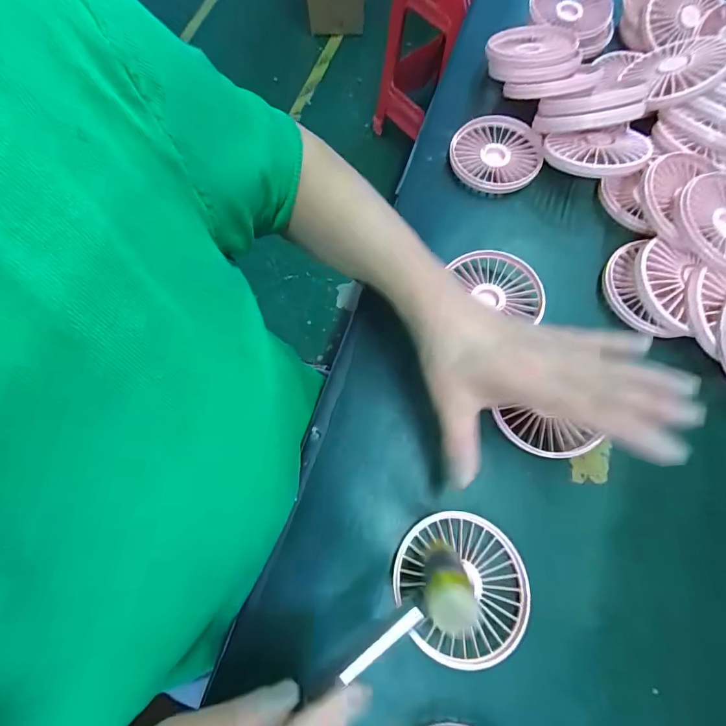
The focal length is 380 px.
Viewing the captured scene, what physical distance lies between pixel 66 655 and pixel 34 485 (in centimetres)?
8.4

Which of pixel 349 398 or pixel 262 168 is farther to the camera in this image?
pixel 349 398

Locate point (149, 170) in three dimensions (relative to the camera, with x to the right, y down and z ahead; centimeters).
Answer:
(-9.2, -8.3, 16.3)

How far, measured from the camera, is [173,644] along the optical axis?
0.682 ft

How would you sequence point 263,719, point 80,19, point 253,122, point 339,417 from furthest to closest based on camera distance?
point 339,417, point 253,122, point 263,719, point 80,19

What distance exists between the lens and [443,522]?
10.89 inches

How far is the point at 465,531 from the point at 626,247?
0.281m

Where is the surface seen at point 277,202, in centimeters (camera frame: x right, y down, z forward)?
(-6.1, -11.4, 26.9)

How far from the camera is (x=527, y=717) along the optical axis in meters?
0.245

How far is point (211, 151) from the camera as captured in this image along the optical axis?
19.3cm

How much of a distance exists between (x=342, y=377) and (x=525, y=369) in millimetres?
148

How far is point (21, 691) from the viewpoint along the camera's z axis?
5.94 inches

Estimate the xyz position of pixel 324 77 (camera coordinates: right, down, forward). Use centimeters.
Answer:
(-14.7, -109.1, 145.5)

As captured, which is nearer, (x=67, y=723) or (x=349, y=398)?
(x=67, y=723)

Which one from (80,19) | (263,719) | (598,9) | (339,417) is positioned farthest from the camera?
(598,9)

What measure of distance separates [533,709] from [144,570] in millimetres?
255

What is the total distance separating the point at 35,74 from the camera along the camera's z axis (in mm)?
122

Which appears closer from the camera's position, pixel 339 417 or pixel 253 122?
pixel 253 122

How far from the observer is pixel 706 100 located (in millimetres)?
341

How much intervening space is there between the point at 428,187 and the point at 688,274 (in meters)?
0.240

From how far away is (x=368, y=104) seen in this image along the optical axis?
4.554 feet

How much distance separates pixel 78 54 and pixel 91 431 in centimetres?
13.6

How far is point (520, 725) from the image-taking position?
0.801 feet
